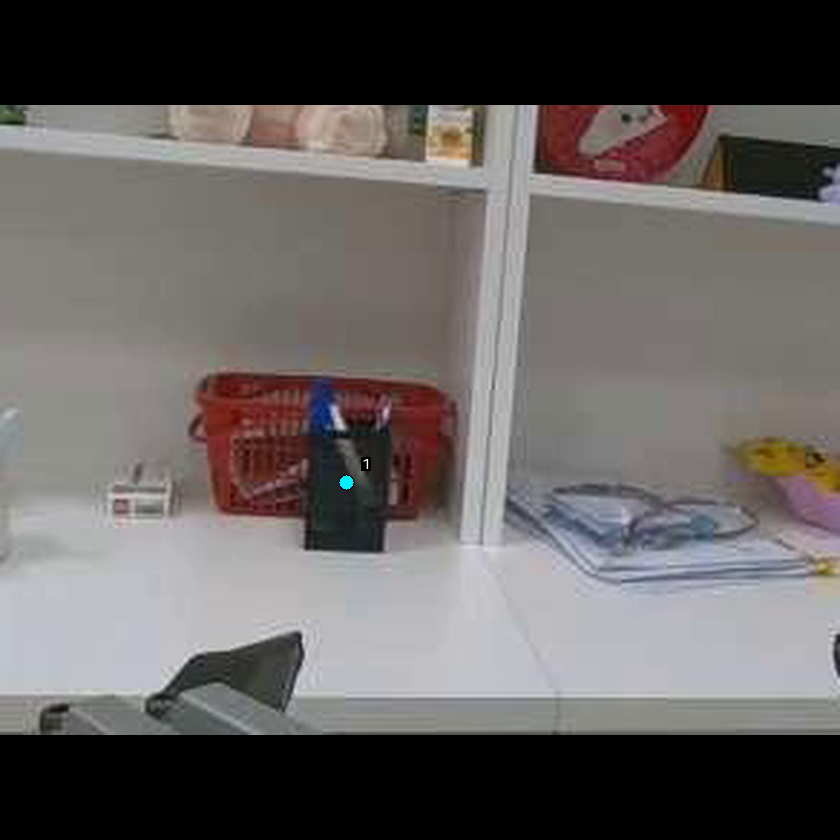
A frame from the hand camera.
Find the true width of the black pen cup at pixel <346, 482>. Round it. Approximately 7 cm
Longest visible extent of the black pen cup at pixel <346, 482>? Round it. Approximately 12 cm
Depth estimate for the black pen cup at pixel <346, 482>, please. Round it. Approximately 99 cm
